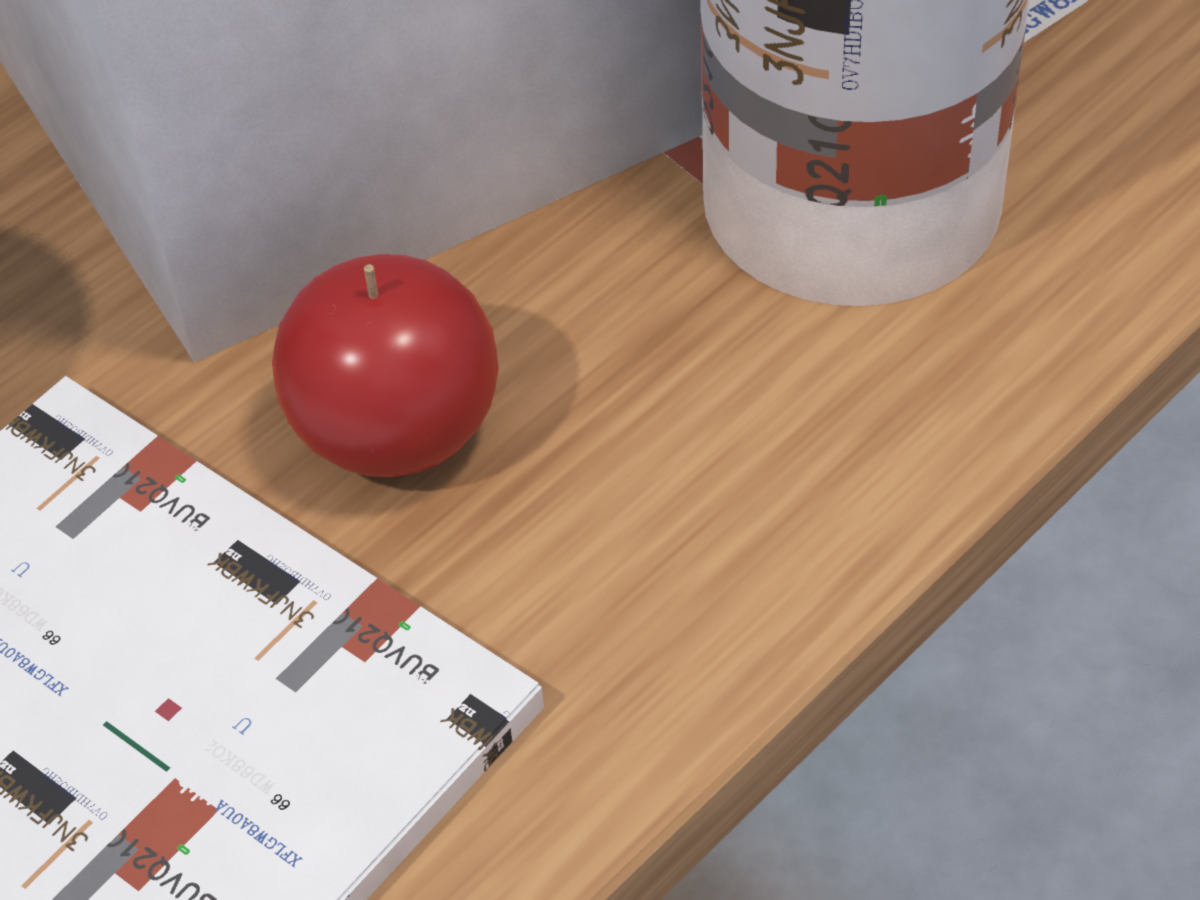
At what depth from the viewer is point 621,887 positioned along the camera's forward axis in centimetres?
56.1

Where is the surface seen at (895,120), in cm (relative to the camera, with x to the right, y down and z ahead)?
(7.7, -8.6, 61.3)

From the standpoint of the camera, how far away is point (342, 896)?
0.55 meters

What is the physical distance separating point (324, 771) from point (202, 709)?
0.120 feet

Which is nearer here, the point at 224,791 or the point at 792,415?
the point at 224,791

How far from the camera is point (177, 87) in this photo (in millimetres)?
594

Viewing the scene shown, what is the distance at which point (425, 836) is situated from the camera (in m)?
0.57

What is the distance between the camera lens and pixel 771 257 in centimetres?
66.5

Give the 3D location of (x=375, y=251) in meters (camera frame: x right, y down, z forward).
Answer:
(-0.064, -0.057, 0.674)

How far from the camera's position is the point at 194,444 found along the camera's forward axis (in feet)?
2.12

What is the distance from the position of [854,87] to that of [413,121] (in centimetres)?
12.4

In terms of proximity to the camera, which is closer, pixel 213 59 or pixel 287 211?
pixel 213 59

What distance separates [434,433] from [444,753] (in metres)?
0.09

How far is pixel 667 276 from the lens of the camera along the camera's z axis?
0.68m

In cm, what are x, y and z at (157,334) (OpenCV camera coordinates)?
(-12.7, -3.3, 67.4)

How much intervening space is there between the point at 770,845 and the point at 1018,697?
179mm

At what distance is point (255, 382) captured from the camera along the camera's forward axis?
661mm

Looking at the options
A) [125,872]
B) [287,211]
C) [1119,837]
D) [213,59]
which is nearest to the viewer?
[125,872]

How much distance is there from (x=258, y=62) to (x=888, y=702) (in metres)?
0.88

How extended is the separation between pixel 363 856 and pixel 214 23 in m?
0.21

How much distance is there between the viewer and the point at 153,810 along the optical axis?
56.3cm

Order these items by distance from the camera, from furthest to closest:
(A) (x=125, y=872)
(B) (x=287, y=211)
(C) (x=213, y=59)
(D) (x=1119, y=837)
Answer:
(D) (x=1119, y=837) → (B) (x=287, y=211) → (C) (x=213, y=59) → (A) (x=125, y=872)

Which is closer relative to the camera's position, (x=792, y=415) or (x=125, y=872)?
(x=125, y=872)
